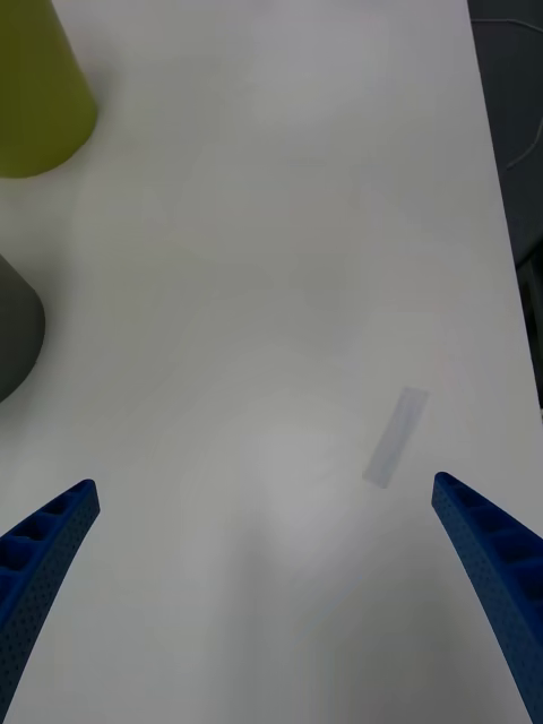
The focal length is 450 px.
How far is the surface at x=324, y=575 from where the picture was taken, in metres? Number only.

0.314

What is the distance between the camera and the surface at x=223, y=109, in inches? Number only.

19.4

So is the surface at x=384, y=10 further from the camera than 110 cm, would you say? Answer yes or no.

No.

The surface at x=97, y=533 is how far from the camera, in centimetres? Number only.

34.6

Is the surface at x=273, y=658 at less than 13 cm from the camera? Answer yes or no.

No.

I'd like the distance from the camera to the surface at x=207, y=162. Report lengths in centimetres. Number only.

46.8

